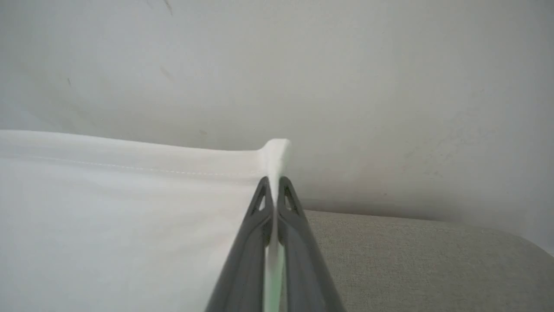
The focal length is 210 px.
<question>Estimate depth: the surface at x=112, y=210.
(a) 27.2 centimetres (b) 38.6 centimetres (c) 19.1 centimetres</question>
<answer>(c) 19.1 centimetres</answer>
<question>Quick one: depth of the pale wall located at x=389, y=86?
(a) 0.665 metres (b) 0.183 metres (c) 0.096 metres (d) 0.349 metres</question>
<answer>(b) 0.183 metres</answer>
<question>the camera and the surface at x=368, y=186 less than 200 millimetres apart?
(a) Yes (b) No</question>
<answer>(b) No</answer>
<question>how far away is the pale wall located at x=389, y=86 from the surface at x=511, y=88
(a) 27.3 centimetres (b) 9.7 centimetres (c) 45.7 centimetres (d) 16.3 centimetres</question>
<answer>(b) 9.7 centimetres</answer>
